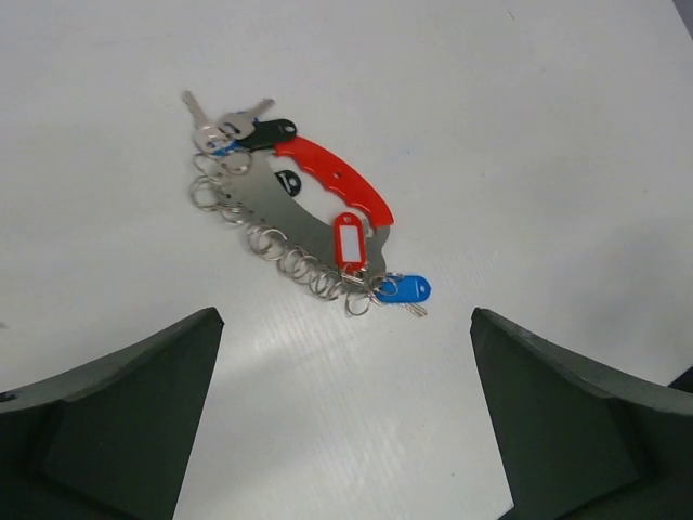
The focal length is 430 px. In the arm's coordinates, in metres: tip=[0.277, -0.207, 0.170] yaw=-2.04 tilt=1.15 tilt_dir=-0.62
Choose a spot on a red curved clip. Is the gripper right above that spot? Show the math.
Red curved clip: at (338, 178)
Going straight down, the gripper lands at: (273, 341)
Gap right in the picture: about 0.044 m
Gap up in the picture: about 0.129 m
Picture right, in the arm's axes = (cos(yaw), sin(yaw)) = (cos(-2.04), sin(-2.04)) = (-0.452, -0.892)
Picture up, in the arm's axes = (-sin(yaw), cos(yaw)) = (0.892, -0.452)
Move = gap right * picture right + gap up * picture up = 0.044 * (-0.452, -0.892) + 0.129 * (0.892, -0.452) = (0.095, -0.098) m
New position = tip + move = (0.277, -0.207) + (0.095, -0.098) = (0.372, -0.305) m
Length of the move = sqrt(0.095^2 + (-0.098)^2) = 0.136 m
Lined up (within 0.02 m)? 0.136 >= 0.02, so no
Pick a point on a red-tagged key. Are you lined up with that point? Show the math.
Red-tagged key: at (350, 237)
Going straight down, the gripper lands at: (273, 341)
Gap right in the picture: about 0.054 m
Gap up in the picture: about 0.080 m
Picture right, in the arm's axes = (cos(yaw), sin(yaw)) = (cos(-2.04), sin(-2.04)) = (-0.452, -0.892)
Picture up, in the arm's axes = (-sin(yaw), cos(yaw)) = (0.892, -0.452)
Move = gap right * picture right + gap up * picture up = 0.054 * (-0.452, -0.892) + 0.080 * (0.892, -0.452) = (0.047, -0.084) m
New position = tip + move = (0.277, -0.207) + (0.047, -0.084) = (0.324, -0.291) m
Length of the move = sqrt(0.047^2 + (-0.084)^2) = 0.096 m
Lined up (within 0.02 m)? 0.096 >= 0.02, so no
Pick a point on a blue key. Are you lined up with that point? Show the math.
Blue key: at (407, 289)
Going straight down, the gripper lands at: (273, 341)
Gap right in the picture: about 0.103 m
Gap up in the picture: about 0.043 m
Picture right, in the arm's axes = (cos(yaw), sin(yaw)) = (cos(-2.04), sin(-2.04)) = (-0.452, -0.892)
Picture up, in the arm's axes = (-sin(yaw), cos(yaw)) = (0.892, -0.452)
Move = gap right * picture right + gap up * picture up = 0.103 * (-0.452, -0.892) + 0.043 * (0.892, -0.452) = (-0.008, -0.111) m
New position = tip + move = (0.277, -0.207) + (-0.008, -0.111) = (0.269, -0.318) m
Length of the move = sqrt((-0.008)^2 + (-0.111)^2) = 0.111 m
Lined up (within 0.02 m)? 0.111 >= 0.02, so no
